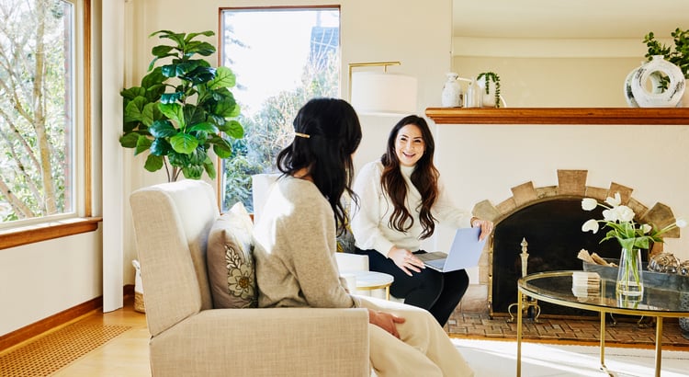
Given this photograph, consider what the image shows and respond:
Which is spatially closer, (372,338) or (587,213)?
(372,338)

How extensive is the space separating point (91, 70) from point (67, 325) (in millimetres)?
1651

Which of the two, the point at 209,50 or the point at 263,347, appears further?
the point at 209,50

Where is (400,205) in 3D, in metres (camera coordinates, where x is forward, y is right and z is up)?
(3.02, 0.28, -0.08)

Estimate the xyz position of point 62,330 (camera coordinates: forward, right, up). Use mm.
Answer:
(3639, -1672, -843)

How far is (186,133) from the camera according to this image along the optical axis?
4.03 meters

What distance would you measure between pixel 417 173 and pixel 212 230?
150 cm

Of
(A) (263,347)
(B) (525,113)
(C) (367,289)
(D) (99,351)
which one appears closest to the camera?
(A) (263,347)

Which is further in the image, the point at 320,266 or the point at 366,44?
the point at 366,44

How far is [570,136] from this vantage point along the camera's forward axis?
412 cm

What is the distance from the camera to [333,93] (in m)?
4.57

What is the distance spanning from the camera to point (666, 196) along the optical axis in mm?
4055

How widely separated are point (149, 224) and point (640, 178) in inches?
137

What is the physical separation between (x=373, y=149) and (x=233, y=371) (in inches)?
115

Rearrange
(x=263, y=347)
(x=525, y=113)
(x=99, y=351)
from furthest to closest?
(x=525, y=113) > (x=99, y=351) > (x=263, y=347)

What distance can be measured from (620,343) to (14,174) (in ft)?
12.0

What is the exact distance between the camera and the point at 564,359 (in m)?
3.24

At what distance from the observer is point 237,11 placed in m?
4.57

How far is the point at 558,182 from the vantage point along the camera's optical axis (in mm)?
4137

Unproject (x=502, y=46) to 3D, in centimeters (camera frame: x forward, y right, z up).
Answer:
(417, 108, 97)

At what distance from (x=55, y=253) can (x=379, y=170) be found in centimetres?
205

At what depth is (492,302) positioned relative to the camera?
420 centimetres

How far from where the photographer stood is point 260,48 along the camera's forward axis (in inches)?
181
